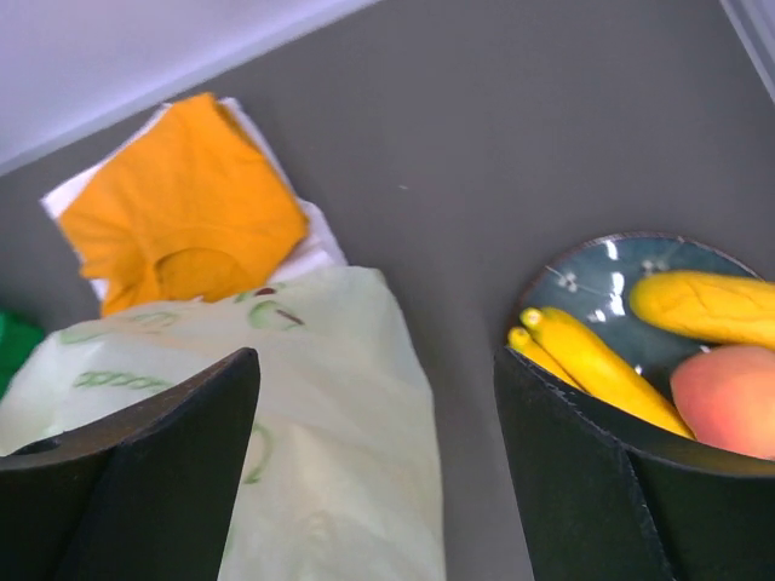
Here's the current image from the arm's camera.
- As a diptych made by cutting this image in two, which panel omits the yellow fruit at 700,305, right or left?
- Left
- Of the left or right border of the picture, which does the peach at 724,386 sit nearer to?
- Right
